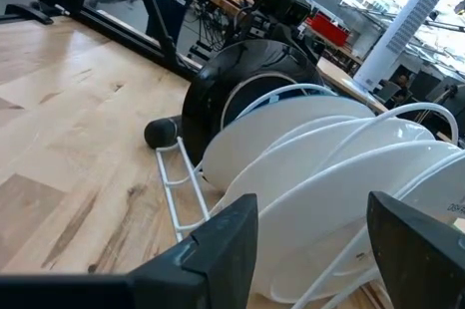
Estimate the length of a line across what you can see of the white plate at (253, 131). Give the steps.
Actual size ~ 16.5 cm
Opposite edges: (202, 168), (342, 98)
Size in the image = sqrt((342 - 202)**2 + (168 - 98)**2) = 157 px
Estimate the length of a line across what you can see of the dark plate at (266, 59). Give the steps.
Actual size ~ 17.8 cm
Opposite edges: (181, 125), (299, 49)
Size in the image = sqrt((299 - 181)**2 + (125 - 49)**2) = 140 px
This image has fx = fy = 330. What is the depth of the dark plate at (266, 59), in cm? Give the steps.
Distance from the camera = focal length * actual size / size in the image = 330 * 17.8 / 140 = 42.0 cm
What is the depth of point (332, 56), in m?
4.659
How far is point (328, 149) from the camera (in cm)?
23.4
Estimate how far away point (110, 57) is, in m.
0.594
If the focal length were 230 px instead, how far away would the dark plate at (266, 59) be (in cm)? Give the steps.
Distance from the camera = focal length * actual size / size in the image = 230 * 17.8 / 140 = 29.2 cm
